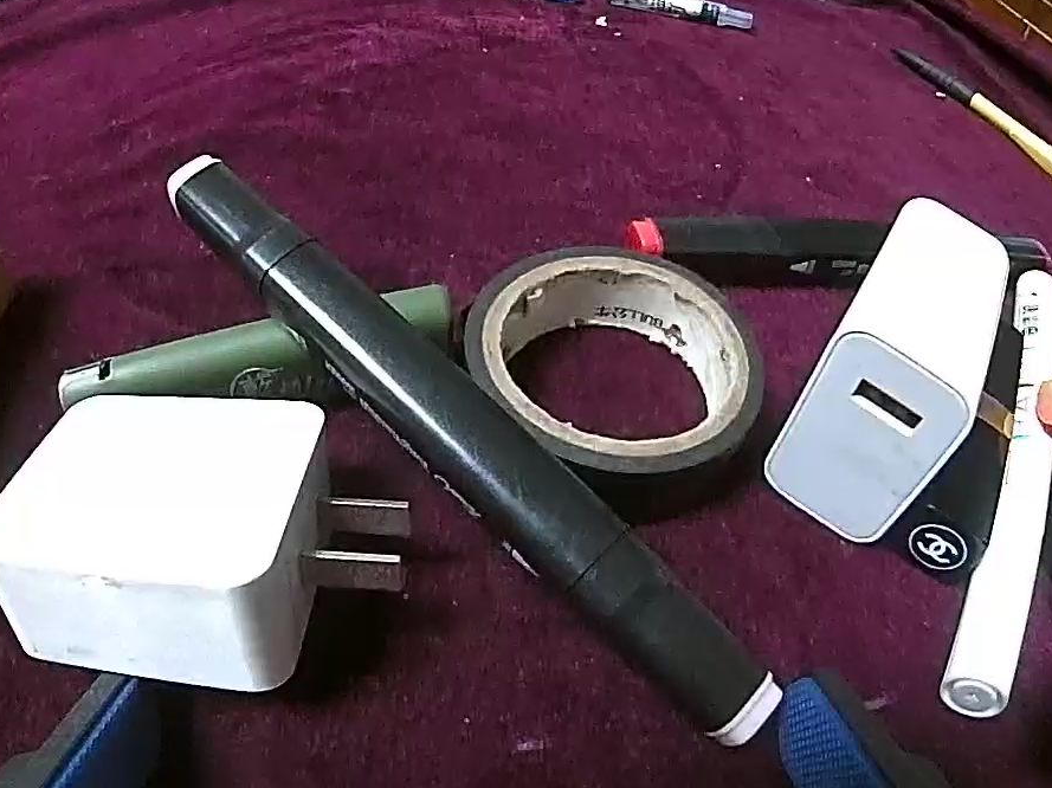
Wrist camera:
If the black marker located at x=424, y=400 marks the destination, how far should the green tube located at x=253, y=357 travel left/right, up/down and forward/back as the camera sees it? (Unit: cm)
3.4 cm right, 1.1 cm down, 2.1 cm back.
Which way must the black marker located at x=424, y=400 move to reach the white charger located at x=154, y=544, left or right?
Left.
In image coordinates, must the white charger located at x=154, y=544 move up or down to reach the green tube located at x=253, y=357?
Up.
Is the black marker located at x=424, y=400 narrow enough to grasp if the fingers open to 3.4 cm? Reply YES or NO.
YES.
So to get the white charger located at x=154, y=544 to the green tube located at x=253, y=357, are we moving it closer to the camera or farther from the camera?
Farther.
